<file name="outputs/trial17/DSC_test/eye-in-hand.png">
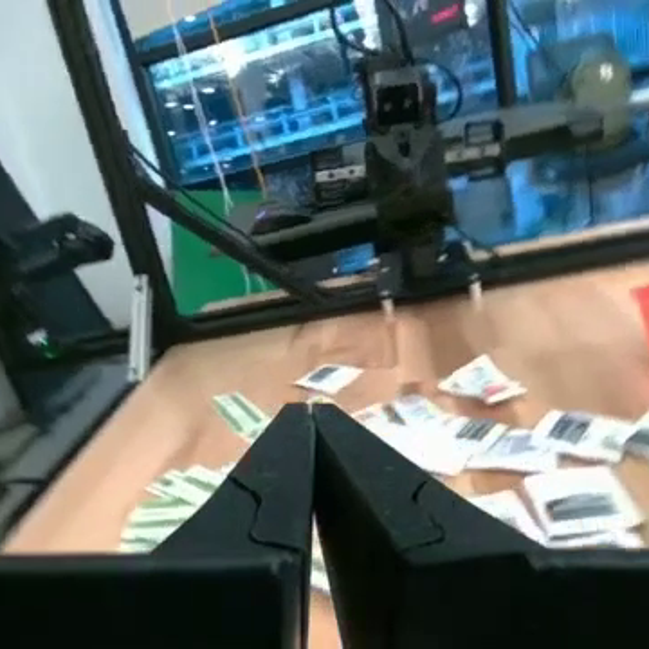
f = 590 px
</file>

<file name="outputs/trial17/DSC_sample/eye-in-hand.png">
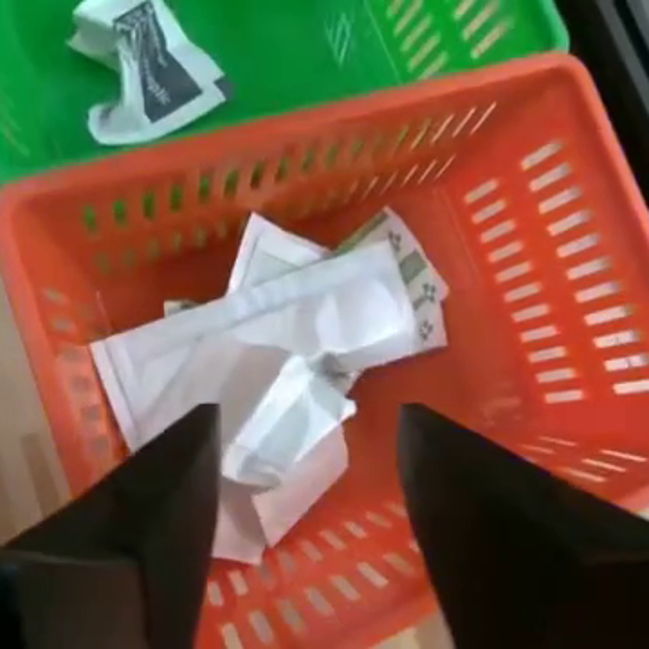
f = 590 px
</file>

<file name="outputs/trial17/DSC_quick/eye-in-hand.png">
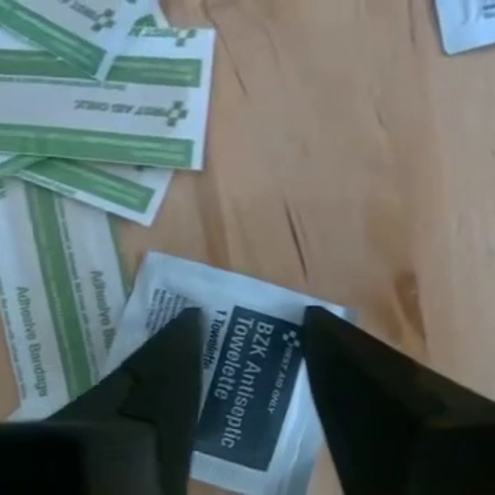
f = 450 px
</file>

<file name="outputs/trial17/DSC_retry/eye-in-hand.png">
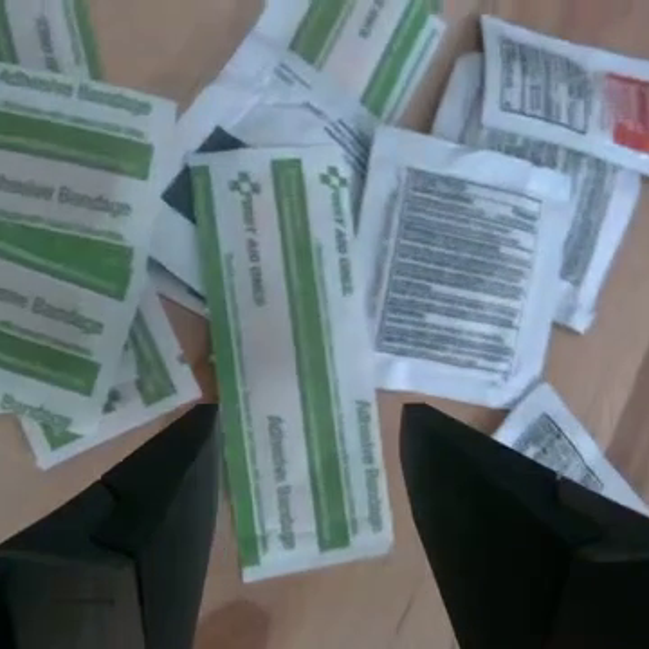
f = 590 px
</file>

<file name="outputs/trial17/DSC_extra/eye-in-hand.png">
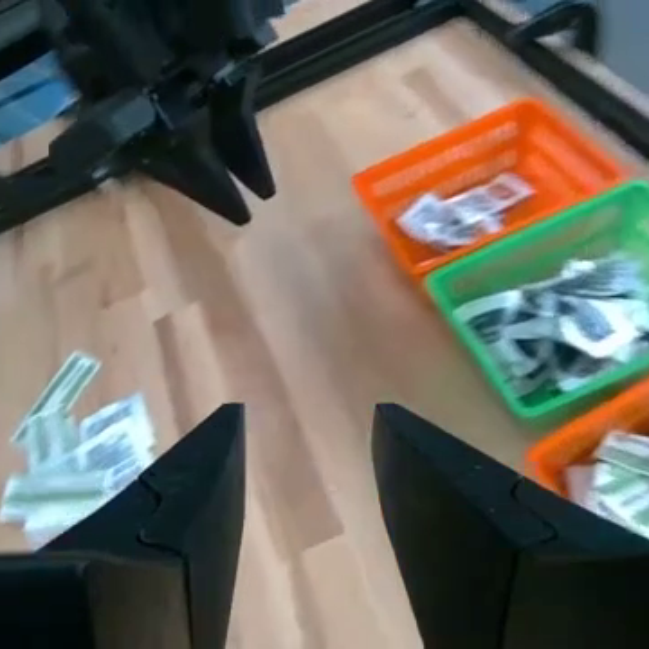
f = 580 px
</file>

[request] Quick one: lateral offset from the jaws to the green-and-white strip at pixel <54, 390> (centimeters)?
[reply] 18.5 left
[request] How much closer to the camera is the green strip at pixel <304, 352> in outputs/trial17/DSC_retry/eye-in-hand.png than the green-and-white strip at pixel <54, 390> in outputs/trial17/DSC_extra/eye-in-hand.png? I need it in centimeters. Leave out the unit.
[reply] 36.6
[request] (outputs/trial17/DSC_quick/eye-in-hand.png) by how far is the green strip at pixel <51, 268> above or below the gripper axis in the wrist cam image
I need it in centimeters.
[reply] 1.1 up
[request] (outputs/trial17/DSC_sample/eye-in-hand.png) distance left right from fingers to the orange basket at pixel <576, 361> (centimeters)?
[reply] 8.4 right
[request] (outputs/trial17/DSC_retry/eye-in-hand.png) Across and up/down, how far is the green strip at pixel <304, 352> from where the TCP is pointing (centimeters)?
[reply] 0.2 left, 0.6 up
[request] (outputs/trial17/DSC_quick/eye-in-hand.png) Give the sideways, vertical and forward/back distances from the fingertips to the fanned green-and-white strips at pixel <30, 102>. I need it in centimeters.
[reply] 5.6 left, 5.1 up, 1.9 forward
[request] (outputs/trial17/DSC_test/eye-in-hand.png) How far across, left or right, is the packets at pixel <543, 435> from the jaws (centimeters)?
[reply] 18.7 right
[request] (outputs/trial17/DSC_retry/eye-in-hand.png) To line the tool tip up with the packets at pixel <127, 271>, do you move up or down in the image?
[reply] up
